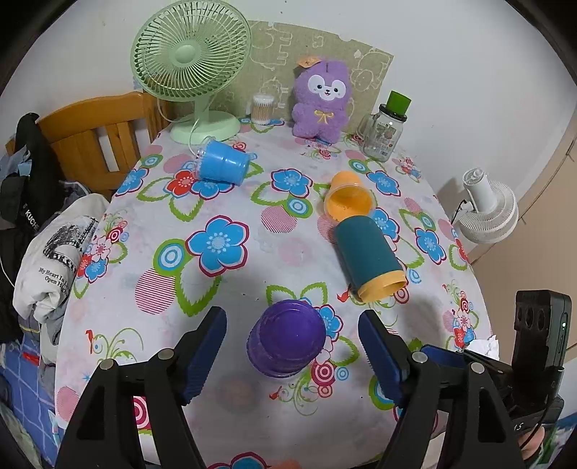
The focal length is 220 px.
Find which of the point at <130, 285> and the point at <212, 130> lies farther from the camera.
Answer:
the point at <212, 130>
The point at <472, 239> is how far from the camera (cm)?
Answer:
63.8 cm
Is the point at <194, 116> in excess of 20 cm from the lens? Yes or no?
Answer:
yes
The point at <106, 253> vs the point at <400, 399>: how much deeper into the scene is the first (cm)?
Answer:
17.5 cm
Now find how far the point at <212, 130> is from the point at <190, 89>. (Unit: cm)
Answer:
13.2 cm
